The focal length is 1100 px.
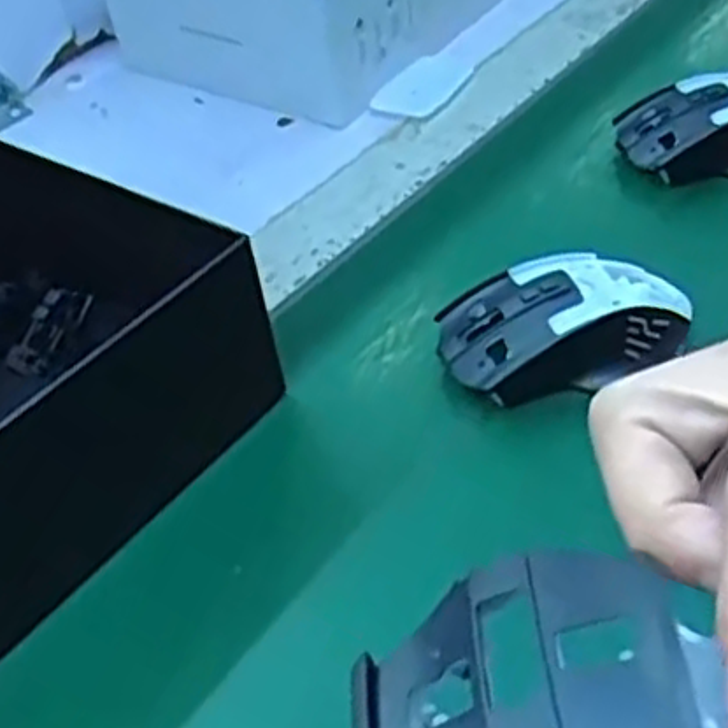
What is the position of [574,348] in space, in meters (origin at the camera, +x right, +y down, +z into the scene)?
(0.089, -0.007, 0.460)

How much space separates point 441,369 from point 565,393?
2.19 inches

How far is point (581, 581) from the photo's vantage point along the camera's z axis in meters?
0.194

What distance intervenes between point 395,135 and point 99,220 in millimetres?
210

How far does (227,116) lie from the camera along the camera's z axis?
2.263 feet

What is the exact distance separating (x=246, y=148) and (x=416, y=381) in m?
0.237

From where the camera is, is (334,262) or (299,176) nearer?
(334,262)

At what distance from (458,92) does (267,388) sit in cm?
28.1

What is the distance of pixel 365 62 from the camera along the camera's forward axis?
654 mm

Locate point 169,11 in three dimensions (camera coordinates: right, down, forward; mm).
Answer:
(-123, -224, 696)

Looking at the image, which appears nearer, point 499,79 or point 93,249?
point 93,249

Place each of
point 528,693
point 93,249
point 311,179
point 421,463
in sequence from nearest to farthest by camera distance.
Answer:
point 528,693
point 421,463
point 93,249
point 311,179

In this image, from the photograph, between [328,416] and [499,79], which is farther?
[499,79]

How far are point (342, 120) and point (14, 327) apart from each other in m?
0.240

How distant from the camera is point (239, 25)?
2.181ft

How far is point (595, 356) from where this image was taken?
1.522ft

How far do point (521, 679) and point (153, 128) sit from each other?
22.32 inches

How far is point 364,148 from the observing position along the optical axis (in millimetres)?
652

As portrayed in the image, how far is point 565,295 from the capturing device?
0.465m

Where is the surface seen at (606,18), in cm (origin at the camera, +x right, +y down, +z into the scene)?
(16.7, -23.9, 73.4)

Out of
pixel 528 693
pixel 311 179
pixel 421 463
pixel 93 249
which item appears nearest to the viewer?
pixel 528 693

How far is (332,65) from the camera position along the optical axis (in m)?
0.641

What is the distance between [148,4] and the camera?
704 millimetres
